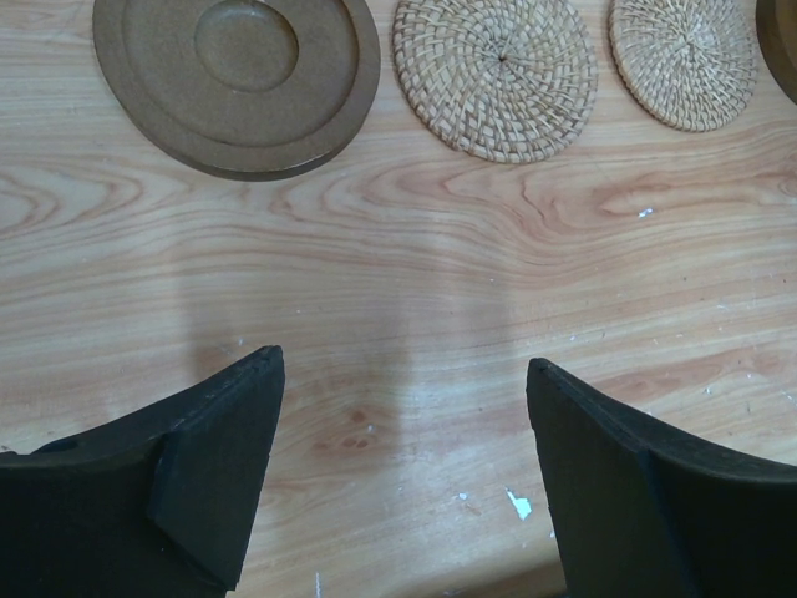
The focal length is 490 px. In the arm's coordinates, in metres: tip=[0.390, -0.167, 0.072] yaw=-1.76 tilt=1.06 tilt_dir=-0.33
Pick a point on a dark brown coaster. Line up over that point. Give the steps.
Dark brown coaster: at (237, 75)
Where the gripper would land: (369, 369)
Error right in the picture ≈ -0.063 m
Error up in the picture ≈ 0.116 m
Picture right, in the arm's axes = (cos(yaw), sin(yaw)) = (cos(-1.76), sin(-1.76)) = (-0.188, -0.982)
Picture up, in the arm's axes = (-sin(yaw), cos(yaw)) = (0.982, -0.188)
Move = error right × picture right + error up × picture up = -0.063 × (-0.188, -0.982) + 0.116 × (0.982, -0.188) = (0.126, 0.040) m
Target = tip + move = (0.390, -0.167) + (0.126, 0.040) = (0.516, -0.127) m
Length of the move = √(0.126² + 0.040²) = 0.132 m
Lined up before moving (within 0.02 m)? 0.132 ≥ 0.02, so no
